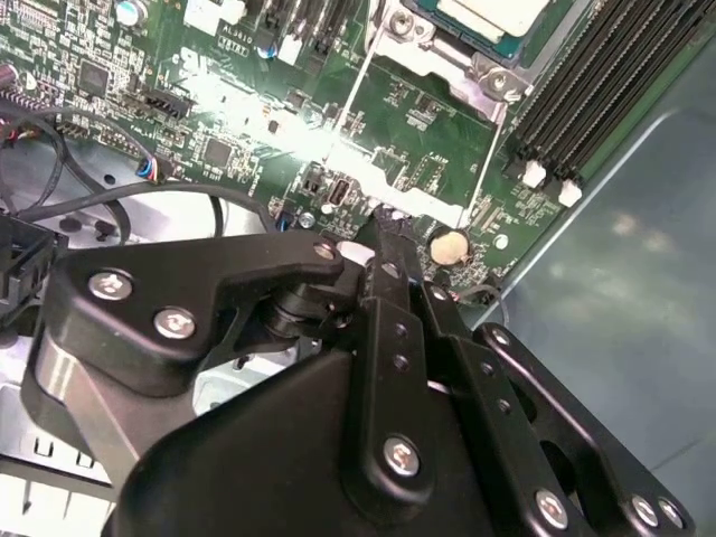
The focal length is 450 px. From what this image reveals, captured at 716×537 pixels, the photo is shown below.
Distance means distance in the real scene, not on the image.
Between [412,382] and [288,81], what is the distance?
0.503 feet

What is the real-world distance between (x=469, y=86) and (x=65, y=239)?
179 millimetres

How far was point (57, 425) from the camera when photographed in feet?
0.25

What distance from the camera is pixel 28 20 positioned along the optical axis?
0.18 meters

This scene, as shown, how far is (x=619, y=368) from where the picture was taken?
0.16 meters

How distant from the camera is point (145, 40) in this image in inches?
7.11

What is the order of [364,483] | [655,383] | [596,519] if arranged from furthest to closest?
1. [655,383]
2. [596,519]
3. [364,483]

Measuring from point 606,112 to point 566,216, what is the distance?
50 mm

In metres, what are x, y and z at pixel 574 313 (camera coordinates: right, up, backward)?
(0.093, -0.020, -0.188)

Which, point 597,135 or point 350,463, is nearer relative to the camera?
point 350,463

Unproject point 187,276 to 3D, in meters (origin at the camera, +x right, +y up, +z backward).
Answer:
(-0.030, -0.002, -0.080)

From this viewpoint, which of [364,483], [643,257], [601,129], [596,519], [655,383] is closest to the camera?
[364,483]

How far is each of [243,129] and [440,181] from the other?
0.311 feet

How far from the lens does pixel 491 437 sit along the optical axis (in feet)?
0.25

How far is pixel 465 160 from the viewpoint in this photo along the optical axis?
207mm

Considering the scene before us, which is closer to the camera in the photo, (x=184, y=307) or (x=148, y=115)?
(x=184, y=307)

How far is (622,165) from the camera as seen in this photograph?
7.76 inches

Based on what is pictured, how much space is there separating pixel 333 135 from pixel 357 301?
114mm

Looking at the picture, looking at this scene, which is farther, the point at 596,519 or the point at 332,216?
the point at 332,216

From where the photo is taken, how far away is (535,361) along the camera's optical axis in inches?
4.52

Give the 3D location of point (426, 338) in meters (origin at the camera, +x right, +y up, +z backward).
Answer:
(0.018, -0.018, -0.112)

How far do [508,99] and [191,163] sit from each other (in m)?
0.15

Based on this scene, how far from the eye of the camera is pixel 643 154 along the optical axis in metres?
0.19
